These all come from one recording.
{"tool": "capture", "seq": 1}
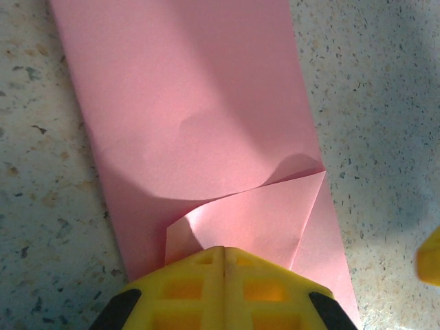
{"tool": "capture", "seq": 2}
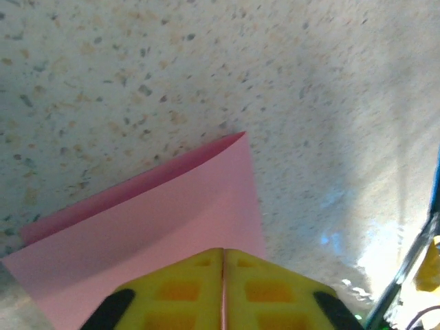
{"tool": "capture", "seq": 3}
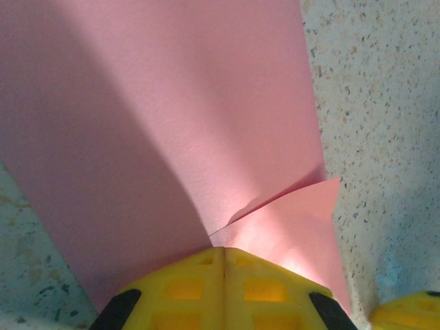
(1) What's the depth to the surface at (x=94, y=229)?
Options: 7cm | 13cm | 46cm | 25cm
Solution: 7cm
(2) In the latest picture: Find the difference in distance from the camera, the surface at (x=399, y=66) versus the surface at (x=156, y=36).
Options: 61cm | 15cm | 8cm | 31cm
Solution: 8cm
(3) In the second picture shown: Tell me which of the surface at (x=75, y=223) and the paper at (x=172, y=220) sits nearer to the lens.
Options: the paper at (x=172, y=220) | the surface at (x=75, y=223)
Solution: the surface at (x=75, y=223)
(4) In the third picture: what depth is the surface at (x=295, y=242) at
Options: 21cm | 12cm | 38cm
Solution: 12cm
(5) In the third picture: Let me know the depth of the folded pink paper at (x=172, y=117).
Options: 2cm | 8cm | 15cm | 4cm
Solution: 8cm
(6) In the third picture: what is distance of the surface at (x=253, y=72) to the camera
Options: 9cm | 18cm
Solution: 9cm
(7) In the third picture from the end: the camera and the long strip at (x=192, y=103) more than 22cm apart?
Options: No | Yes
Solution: No
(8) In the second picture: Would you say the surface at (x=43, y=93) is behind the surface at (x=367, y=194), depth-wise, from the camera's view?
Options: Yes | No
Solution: No
